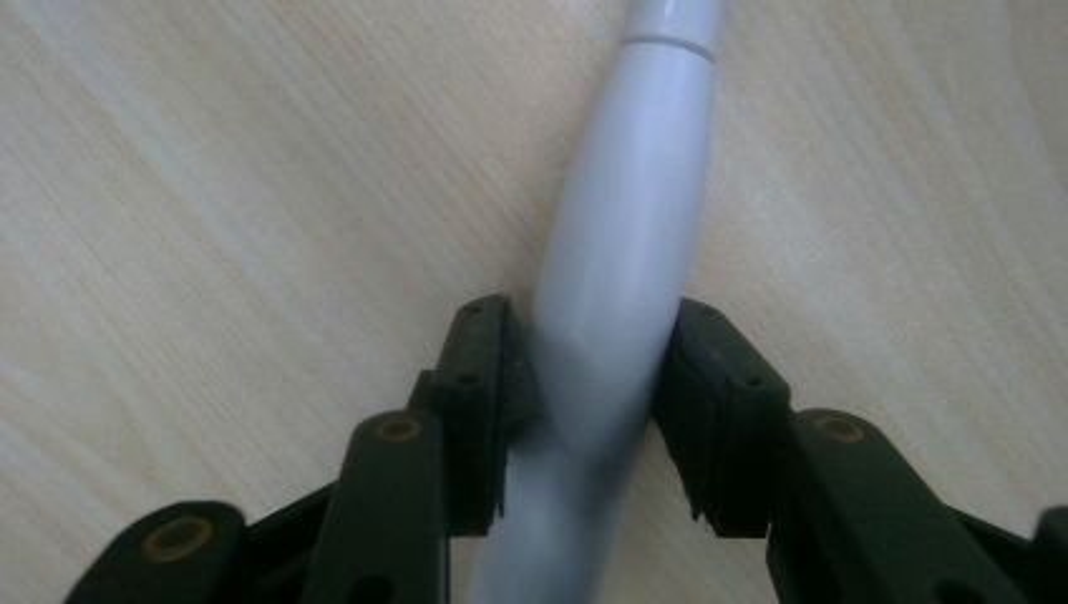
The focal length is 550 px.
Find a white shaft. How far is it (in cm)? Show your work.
Position in the image: (620, 245)
Edges: (537, 287), (671, 321)
Span in pixels = sqrt((671 - 537)^2 + (321 - 287)^2) = 138 px
Physical span: about 2.1 cm
Depth = focal length * physical span / span in pixels = 550 * 2.1 / 138 = 8.4 cm
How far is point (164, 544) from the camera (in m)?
0.054
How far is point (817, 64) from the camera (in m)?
0.104
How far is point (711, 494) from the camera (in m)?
0.075
